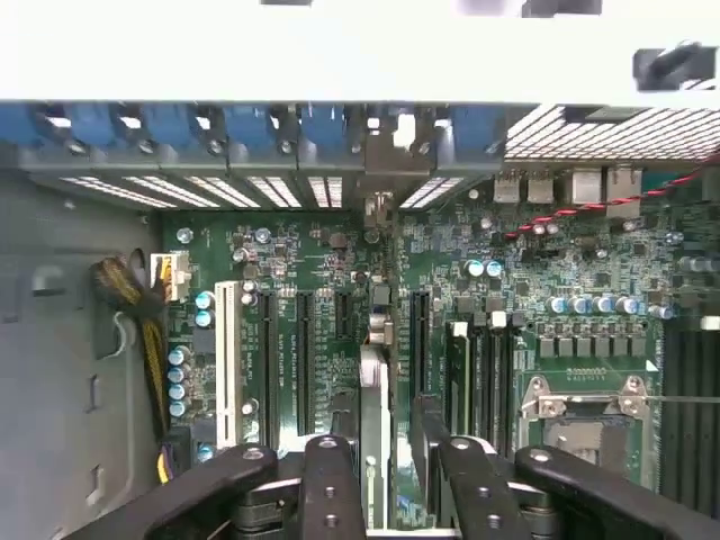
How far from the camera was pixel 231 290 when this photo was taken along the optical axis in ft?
0.741

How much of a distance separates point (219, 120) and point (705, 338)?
0.278m

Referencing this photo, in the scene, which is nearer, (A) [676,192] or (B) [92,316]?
(B) [92,316]

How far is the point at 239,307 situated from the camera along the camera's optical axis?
234 mm

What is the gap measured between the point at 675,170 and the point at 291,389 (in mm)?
232

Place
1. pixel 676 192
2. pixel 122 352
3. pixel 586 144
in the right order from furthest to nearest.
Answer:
pixel 676 192
pixel 122 352
pixel 586 144

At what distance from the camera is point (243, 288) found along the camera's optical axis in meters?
0.236

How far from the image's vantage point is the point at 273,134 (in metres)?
0.125

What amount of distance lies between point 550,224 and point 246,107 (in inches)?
7.08

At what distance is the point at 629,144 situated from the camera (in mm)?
175

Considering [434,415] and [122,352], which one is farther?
[122,352]

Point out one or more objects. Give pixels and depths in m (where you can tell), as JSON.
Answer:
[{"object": "motherboard", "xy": [494, 305], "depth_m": 0.238}, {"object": "gpu", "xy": [374, 404]}]

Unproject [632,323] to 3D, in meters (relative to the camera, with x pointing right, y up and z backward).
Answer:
(0.155, -0.027, -0.248)

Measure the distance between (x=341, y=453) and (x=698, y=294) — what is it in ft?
0.818

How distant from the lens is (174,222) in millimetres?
236

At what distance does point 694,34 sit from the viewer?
94 mm

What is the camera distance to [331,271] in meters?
0.241

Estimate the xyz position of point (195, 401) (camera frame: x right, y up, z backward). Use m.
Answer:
(-0.088, -0.068, -0.238)
